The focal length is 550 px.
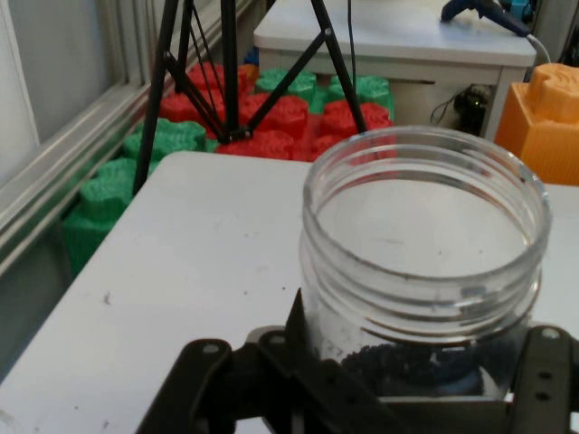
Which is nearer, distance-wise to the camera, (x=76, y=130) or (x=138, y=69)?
(x=76, y=130)

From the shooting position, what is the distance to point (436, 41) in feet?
3.989

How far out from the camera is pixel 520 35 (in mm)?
1269

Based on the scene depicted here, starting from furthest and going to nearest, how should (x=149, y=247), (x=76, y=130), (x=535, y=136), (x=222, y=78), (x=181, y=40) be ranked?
(x=222, y=78), (x=181, y=40), (x=76, y=130), (x=535, y=136), (x=149, y=247)

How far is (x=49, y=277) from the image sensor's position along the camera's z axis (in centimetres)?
88.9

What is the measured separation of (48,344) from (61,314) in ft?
0.119

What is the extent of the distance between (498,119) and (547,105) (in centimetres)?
50.9

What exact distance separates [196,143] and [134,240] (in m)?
0.357

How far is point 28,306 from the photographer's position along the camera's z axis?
2.744 ft

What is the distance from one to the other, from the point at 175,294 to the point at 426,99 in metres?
2.054

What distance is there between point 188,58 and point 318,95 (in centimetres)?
31.2

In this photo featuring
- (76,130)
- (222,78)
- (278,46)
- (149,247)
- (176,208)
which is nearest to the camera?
(149,247)

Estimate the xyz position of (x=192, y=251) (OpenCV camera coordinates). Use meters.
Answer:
(-0.100, 0.035, 0.562)

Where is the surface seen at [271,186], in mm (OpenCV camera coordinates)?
(-22, -39, 678)

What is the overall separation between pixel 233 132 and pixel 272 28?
50.2 centimetres

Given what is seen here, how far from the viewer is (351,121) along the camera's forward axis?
3.151ft

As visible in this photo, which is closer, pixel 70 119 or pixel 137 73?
pixel 70 119

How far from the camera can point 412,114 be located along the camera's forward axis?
221.7cm

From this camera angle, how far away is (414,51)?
118.3 cm

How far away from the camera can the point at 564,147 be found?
0.728 metres

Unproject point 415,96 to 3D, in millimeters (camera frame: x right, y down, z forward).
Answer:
(550, -531, 2394)

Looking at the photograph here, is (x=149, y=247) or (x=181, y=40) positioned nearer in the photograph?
(x=149, y=247)

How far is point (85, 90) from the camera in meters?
0.914
